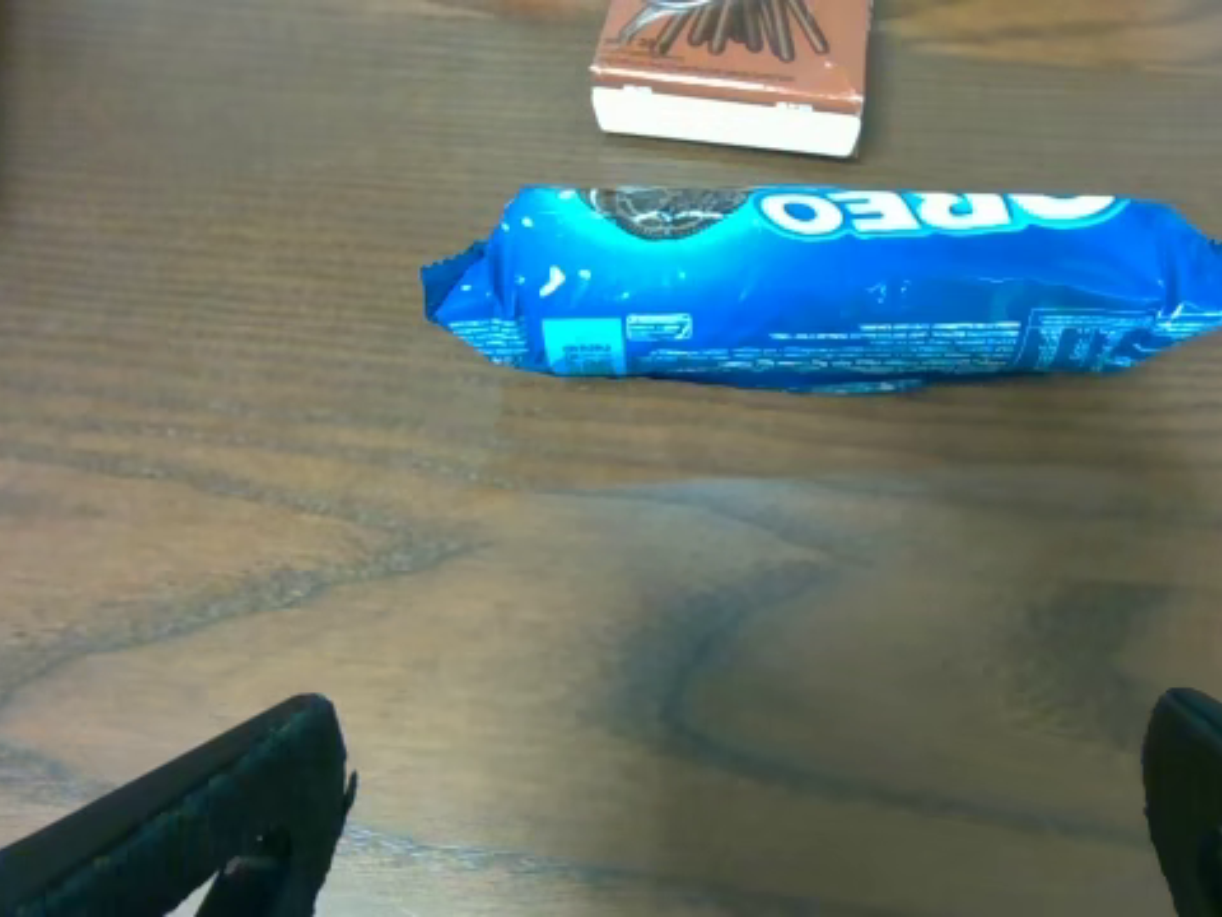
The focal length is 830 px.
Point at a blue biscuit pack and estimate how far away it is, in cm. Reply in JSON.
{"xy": [841, 281], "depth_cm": 17.5}
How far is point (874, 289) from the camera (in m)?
0.17
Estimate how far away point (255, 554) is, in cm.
18.2
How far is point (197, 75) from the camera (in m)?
0.24
